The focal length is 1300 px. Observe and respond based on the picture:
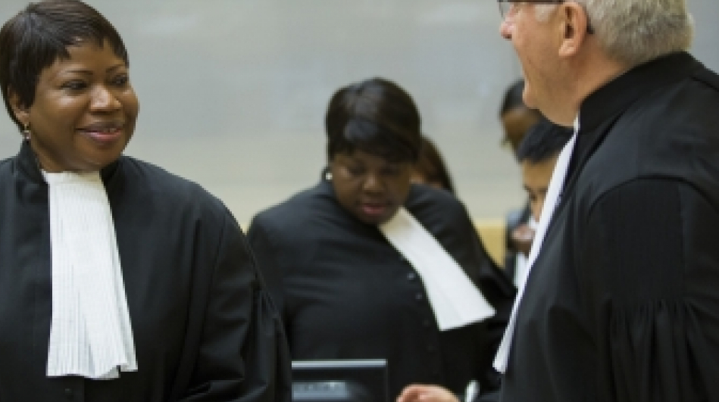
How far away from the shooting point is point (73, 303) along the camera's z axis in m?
2.41

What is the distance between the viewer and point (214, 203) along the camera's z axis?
101 inches

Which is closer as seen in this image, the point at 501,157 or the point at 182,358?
the point at 182,358

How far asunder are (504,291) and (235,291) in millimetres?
1569

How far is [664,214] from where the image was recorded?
179 cm

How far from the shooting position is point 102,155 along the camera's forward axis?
246 cm

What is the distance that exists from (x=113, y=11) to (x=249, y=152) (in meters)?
1.06

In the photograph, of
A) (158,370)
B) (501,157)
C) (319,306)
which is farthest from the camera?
(501,157)

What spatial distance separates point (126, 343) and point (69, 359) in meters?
0.11

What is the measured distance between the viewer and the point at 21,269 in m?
2.44

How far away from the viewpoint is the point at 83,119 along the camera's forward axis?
2445 mm

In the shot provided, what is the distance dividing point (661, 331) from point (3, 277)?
1.26 metres

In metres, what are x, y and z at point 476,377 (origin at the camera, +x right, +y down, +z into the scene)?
(0.33, 0.50, 3.68)

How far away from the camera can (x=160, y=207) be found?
2519mm

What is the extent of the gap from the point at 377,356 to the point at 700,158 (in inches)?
72.7

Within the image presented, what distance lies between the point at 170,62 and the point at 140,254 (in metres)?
4.65

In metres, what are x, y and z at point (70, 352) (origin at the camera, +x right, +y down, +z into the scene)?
(-0.53, 0.28, 2.37)

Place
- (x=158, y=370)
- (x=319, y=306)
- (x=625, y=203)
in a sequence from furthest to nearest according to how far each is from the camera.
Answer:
(x=319, y=306), (x=158, y=370), (x=625, y=203)

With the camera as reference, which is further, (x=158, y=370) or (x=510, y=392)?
(x=158, y=370)

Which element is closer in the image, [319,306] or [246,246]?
[246,246]

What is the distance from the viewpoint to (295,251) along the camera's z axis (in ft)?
12.0

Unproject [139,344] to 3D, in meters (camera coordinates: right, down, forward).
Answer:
(-0.41, 0.27, 2.39)

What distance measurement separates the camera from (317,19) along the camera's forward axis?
690 cm
